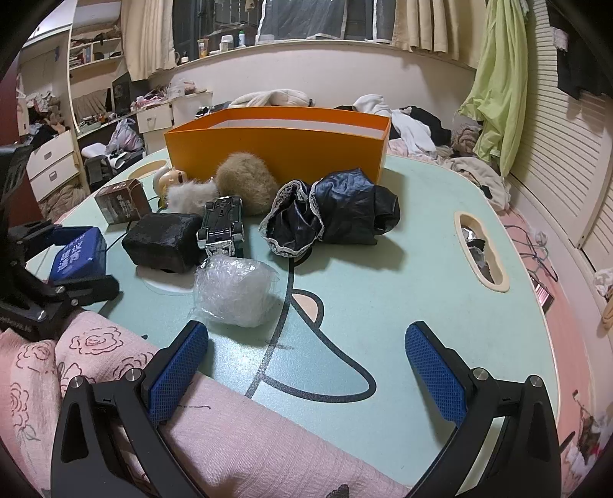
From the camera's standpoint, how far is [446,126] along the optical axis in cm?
64.0

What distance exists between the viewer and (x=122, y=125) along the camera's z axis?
778mm

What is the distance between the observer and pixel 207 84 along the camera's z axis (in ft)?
3.155

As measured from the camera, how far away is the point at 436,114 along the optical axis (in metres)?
0.652

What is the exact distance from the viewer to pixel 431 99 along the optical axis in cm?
63.5

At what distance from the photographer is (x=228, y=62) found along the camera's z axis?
36.17 inches
